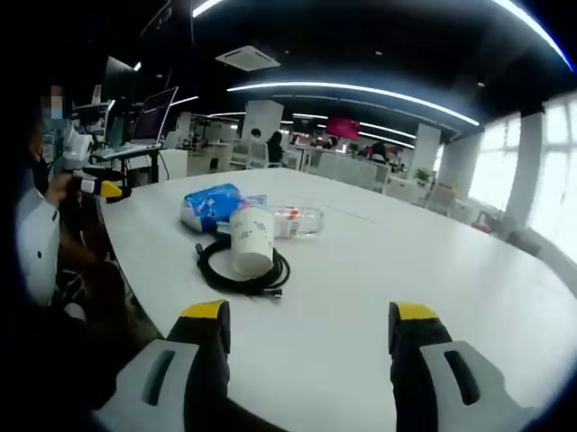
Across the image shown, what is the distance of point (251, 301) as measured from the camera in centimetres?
21.0

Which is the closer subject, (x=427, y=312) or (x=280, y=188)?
(x=427, y=312)

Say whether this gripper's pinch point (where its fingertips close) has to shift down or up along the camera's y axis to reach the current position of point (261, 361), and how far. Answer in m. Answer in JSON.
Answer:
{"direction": "down", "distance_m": 0.079}

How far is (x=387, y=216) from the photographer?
671 mm

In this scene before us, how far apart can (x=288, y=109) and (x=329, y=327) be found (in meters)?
6.073

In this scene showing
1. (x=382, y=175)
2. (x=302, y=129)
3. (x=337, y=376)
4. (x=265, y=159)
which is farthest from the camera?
(x=302, y=129)

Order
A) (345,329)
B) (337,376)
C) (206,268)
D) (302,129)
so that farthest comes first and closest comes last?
(302,129)
(206,268)
(345,329)
(337,376)

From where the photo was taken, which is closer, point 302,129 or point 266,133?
point 302,129

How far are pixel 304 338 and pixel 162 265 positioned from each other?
22.2 centimetres

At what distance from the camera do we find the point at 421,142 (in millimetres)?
4830

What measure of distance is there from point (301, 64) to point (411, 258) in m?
4.125

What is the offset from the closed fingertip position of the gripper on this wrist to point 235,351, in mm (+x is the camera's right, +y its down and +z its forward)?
(-81, 73, 15)

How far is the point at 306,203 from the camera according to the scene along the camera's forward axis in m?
0.618

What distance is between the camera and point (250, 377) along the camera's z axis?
120 mm

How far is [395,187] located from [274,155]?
2.150 m

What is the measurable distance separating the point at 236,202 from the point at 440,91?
13.518 ft

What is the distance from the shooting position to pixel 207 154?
180.66 inches

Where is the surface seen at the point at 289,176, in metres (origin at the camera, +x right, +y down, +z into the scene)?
(-0.098, -0.230, 1.024)

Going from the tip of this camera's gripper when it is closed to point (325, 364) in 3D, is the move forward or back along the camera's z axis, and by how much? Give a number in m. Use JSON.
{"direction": "forward", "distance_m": 0.020}

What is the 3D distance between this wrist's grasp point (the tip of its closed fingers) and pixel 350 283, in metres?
0.170

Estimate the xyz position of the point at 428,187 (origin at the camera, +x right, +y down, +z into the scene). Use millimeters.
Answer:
(2185, -571, 2949)

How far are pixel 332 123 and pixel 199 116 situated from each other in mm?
3987

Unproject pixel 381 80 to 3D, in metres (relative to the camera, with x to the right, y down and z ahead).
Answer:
(1.486, -2.795, 2.900)

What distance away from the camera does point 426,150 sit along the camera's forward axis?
484.5 centimetres

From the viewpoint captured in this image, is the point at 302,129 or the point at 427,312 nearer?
the point at 427,312

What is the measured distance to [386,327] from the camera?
20.1cm

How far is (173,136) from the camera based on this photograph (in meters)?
2.178
